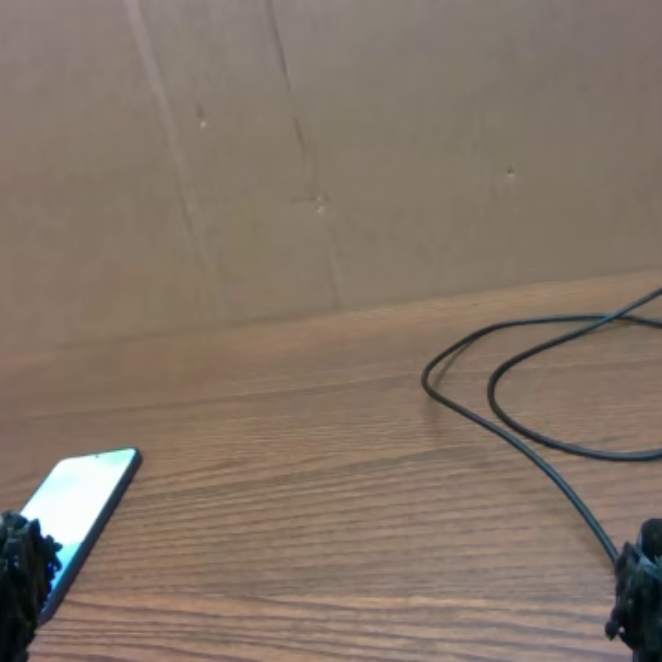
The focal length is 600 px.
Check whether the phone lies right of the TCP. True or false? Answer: false
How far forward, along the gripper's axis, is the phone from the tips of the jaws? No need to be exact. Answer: 262 mm
